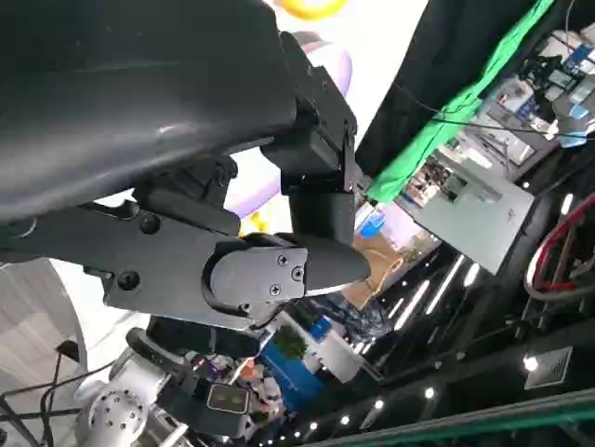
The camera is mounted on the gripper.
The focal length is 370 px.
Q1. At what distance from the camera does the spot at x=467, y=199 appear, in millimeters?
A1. Approximately 1459 mm.

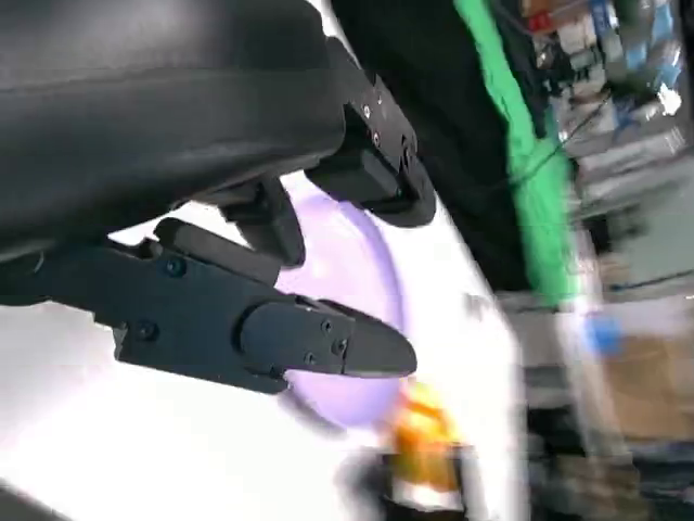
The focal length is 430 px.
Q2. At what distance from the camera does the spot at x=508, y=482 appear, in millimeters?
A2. Approximately 622 mm.

